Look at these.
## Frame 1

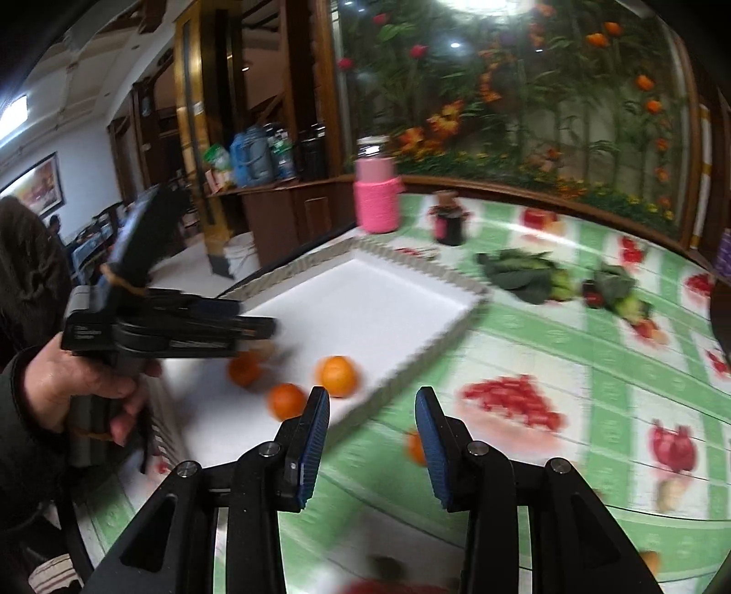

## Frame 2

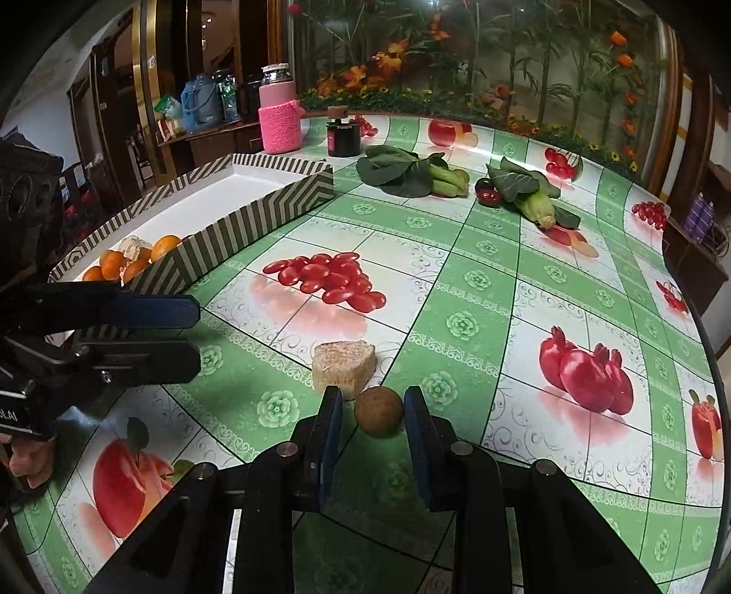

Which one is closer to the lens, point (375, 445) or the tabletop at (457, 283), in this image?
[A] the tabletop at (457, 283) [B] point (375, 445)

B

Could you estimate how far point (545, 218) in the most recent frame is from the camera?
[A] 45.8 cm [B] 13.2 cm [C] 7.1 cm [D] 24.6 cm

D

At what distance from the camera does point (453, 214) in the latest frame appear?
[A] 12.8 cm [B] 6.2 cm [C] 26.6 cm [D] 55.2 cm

C

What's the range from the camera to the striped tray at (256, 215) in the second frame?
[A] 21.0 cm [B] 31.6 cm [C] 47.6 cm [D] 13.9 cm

A

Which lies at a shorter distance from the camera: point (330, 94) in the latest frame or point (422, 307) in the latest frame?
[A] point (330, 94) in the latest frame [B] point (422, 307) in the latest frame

B

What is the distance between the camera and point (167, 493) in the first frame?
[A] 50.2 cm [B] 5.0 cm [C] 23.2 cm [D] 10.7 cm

B

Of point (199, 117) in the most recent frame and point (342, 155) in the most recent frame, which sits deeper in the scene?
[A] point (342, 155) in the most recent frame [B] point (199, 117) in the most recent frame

B

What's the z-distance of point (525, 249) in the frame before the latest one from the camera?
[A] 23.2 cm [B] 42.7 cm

B

